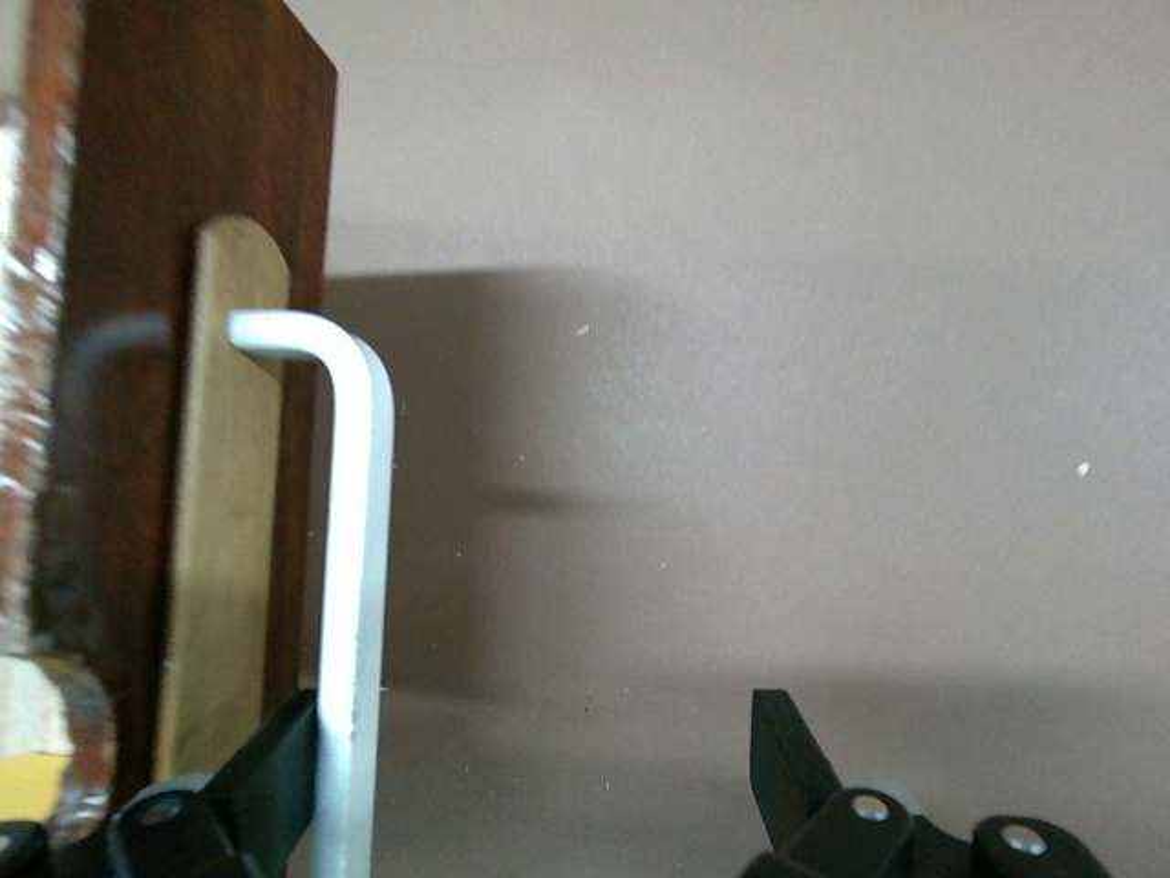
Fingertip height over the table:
11.1cm
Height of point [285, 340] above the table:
14.3cm
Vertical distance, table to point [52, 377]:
17.8cm
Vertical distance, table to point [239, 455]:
13.7cm
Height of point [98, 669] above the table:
16.6cm
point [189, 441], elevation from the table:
15.0cm
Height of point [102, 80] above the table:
17.2cm
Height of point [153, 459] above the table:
15.7cm
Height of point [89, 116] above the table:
17.5cm
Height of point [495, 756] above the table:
0.0cm
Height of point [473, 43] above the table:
0.0cm
